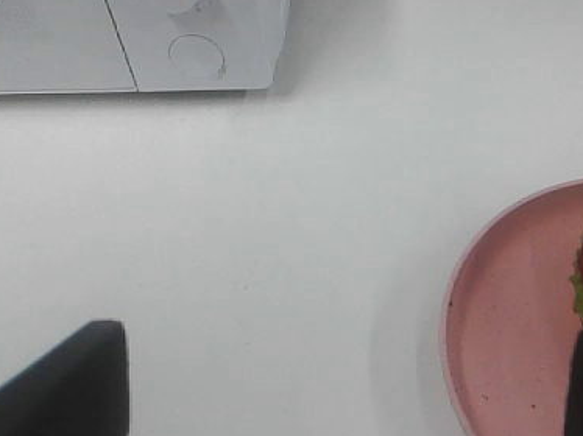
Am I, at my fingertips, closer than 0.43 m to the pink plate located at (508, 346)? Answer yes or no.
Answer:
yes
